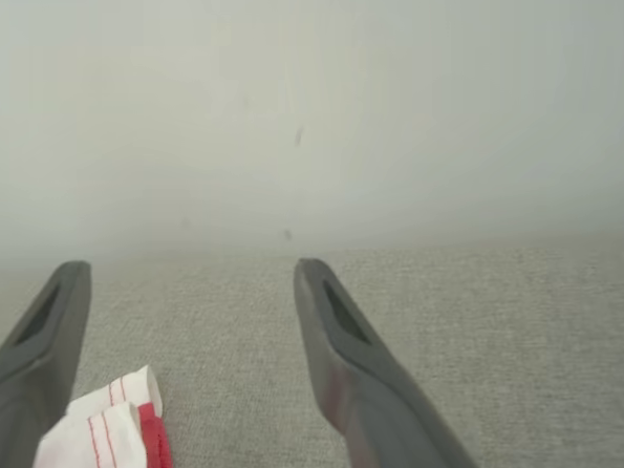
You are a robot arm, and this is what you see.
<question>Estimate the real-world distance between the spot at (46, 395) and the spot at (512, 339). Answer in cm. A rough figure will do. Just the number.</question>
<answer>15</answer>
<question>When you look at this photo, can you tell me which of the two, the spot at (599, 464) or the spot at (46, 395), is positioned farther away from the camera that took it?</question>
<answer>spot at (599, 464)</answer>
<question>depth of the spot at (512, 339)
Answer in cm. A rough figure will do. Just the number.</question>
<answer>18</answer>
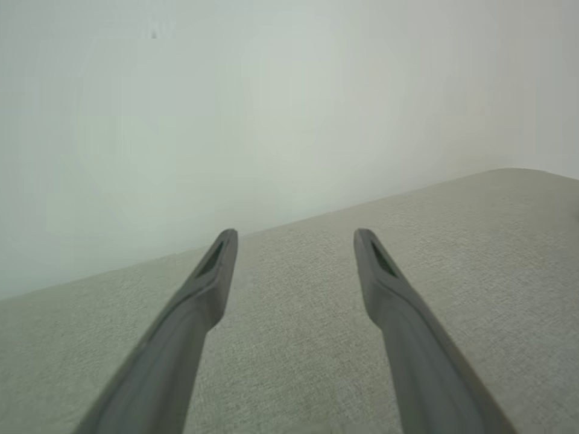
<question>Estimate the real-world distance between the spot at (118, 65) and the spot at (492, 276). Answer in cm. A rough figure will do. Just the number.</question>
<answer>49</answer>
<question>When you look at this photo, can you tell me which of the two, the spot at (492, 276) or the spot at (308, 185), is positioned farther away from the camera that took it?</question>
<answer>spot at (308, 185)</answer>
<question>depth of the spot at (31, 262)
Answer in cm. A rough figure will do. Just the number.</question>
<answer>42</answer>
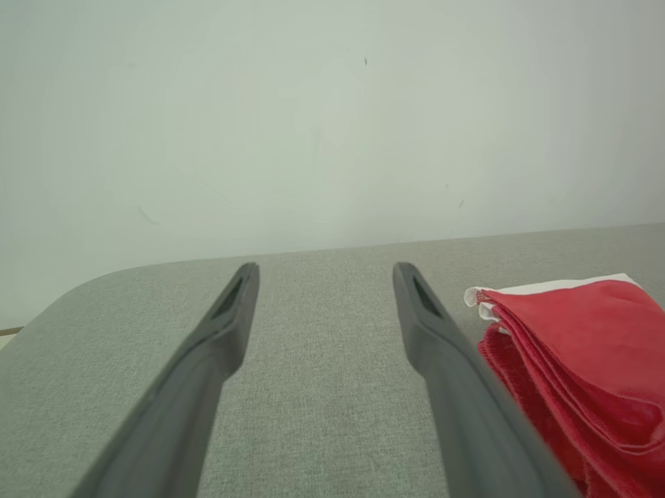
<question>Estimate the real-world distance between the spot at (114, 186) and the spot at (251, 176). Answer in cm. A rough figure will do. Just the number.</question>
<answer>23</answer>
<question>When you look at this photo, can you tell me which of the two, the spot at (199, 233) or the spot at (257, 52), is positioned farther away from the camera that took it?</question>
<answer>spot at (199, 233)</answer>
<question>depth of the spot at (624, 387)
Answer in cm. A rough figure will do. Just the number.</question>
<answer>18</answer>
